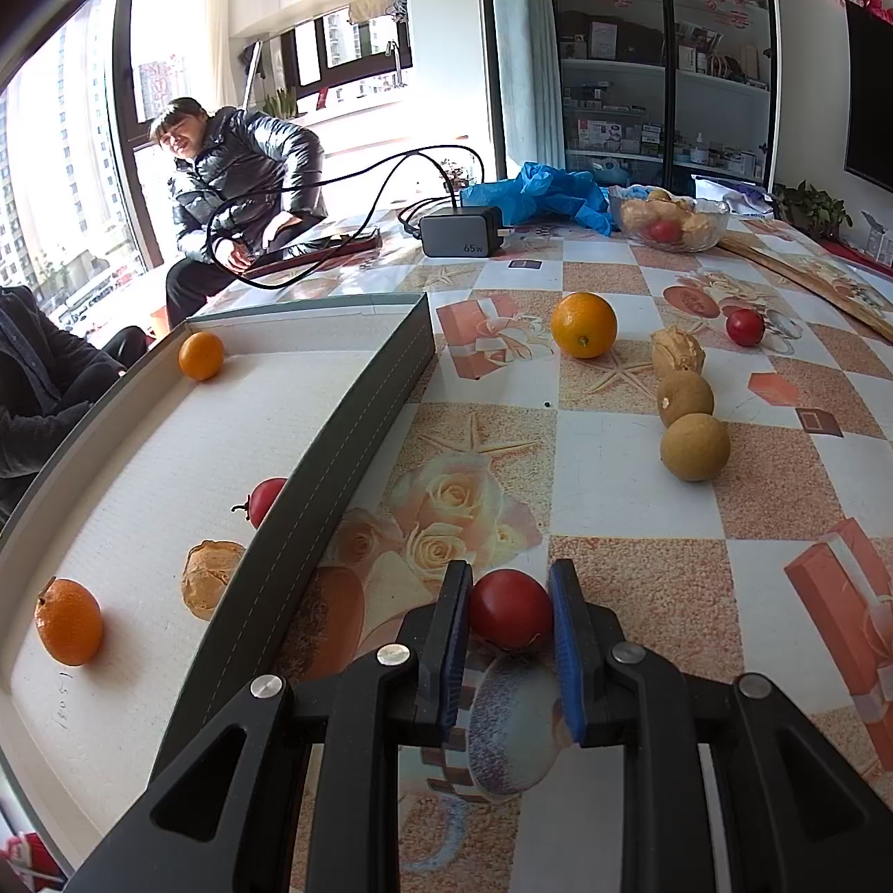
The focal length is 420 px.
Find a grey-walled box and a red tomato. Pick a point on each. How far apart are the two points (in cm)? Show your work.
Grey-walled box: pixel (382, 400), depth: about 16.8 cm
Red tomato: pixel (510, 608), depth: about 10.6 cm
Difference across the image: about 8.4 cm
Depth difference = 16.8 - 10.6 = 6.2 cm
Total distance = sqrt(difference across the image^2 + depth difference^2) = sqrt(8.4^2 + 6.2^2) = 10.4 cm
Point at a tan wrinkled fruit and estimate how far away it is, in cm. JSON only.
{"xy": [207, 575], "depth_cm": 10.5}
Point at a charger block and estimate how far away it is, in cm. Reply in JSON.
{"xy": [459, 235], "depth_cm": 32.3}
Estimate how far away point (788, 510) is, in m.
0.141
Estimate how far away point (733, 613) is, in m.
0.116
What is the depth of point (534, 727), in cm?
9.8
